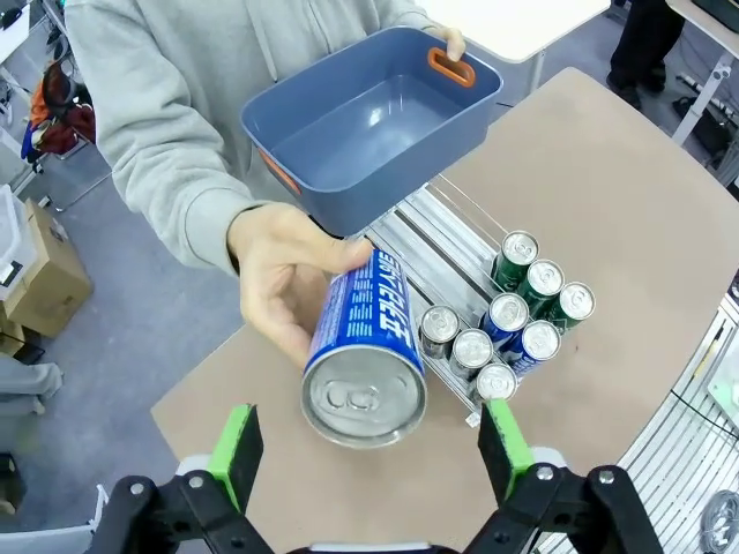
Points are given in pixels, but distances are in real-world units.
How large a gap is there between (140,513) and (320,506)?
0.579 meters

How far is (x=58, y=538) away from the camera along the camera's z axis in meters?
0.955

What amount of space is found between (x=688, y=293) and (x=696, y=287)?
0.027 m

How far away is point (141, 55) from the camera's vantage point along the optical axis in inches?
15.77

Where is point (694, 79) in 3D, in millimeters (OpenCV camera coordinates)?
(2167, -1350, 1939)

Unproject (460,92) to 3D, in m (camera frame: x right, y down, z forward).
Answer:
(0.119, -0.252, 0.514)

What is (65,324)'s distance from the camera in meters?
1.728

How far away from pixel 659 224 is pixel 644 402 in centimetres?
34.9

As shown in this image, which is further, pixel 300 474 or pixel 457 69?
pixel 300 474

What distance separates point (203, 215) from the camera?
1.136ft

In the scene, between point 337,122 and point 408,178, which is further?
point 337,122

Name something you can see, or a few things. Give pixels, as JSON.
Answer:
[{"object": "blue-and-white can", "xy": [367, 364]}]

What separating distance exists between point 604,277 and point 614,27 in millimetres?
2634

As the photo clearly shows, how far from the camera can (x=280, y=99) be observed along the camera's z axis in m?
0.487

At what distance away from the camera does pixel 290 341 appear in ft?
0.964

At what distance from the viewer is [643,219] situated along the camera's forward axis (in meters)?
0.683

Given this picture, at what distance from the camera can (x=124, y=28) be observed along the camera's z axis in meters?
0.373

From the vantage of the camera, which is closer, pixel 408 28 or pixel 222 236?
pixel 222 236
